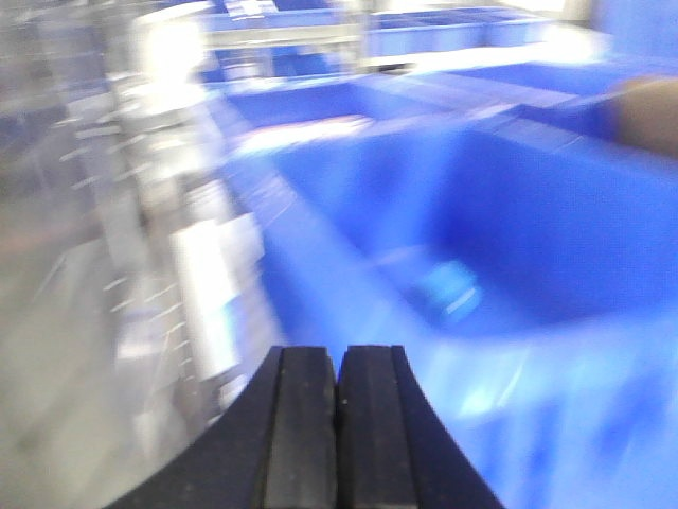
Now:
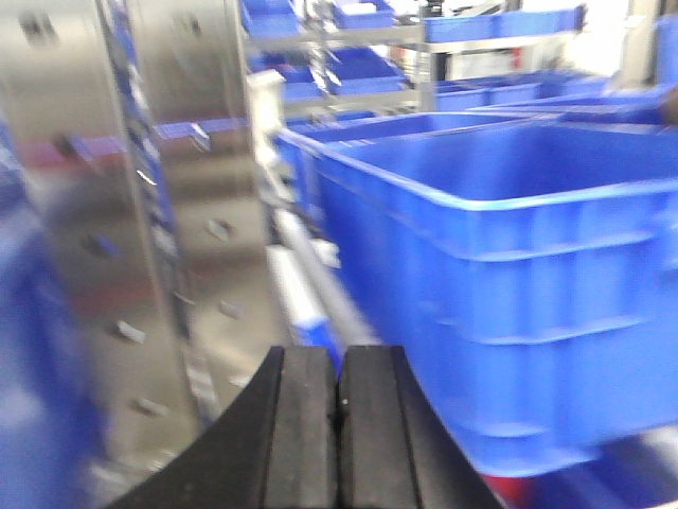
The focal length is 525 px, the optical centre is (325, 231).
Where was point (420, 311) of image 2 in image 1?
hidden
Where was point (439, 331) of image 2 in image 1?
hidden
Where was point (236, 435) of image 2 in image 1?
on the gripper
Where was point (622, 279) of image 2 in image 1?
[593, 430]
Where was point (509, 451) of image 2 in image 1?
out of view
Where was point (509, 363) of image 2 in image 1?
out of view
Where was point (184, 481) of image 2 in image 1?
on the gripper
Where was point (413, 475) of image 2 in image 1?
on the gripper
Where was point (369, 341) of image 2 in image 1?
hidden
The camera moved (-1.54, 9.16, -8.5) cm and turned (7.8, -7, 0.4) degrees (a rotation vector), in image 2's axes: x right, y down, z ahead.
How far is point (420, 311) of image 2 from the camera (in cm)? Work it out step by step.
Same point in image 1: hidden, so can't triangulate
Depth ≈ 36.1 cm
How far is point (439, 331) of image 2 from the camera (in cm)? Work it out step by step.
Same point in image 1: hidden, so can't triangulate
Depth ≈ 33.6 cm
